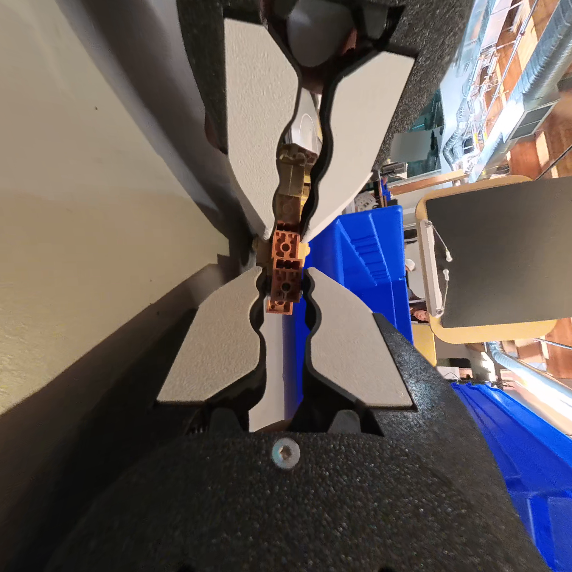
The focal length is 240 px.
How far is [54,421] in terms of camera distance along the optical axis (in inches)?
2.77

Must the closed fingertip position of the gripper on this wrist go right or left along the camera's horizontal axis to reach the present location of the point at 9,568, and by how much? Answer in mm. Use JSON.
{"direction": "left", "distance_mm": 69}

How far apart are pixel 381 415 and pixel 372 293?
0.414 meters

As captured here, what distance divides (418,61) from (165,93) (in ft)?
0.379

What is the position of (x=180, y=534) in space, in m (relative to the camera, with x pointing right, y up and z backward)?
(-0.017, -0.041, -0.040)

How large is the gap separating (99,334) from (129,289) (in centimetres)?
1.9

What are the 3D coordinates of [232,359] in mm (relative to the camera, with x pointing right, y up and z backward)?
(-17, -23, -75)

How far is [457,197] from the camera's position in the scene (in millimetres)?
519

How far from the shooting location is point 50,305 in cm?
7.3

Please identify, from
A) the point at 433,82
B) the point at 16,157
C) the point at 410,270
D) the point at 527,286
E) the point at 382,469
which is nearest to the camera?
the point at 382,469

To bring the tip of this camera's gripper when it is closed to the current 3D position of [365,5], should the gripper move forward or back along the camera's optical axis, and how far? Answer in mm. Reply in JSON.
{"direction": "back", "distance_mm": 69}

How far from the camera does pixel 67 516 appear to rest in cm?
4.4

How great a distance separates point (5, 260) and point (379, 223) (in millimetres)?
231

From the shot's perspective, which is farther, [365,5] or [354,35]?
[354,35]

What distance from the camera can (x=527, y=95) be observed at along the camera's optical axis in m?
2.993

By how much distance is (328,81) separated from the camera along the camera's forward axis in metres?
0.094

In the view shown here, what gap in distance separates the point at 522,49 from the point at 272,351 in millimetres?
6266

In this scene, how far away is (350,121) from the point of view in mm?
98

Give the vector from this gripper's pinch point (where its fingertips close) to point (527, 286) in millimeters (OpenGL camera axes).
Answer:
(505, -9, -356)

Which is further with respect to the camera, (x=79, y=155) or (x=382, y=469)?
(x=79, y=155)

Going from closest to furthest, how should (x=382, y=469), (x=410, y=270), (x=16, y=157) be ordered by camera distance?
1. (x=382, y=469)
2. (x=16, y=157)
3. (x=410, y=270)

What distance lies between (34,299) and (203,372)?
0.054 metres

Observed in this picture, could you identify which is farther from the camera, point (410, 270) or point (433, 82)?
point (410, 270)

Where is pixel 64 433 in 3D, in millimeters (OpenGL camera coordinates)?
(-67, -45, -72)

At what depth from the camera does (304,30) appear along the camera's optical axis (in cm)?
9.7

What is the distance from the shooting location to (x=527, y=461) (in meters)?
0.259

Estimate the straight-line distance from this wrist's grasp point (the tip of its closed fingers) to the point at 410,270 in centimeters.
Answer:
319.7
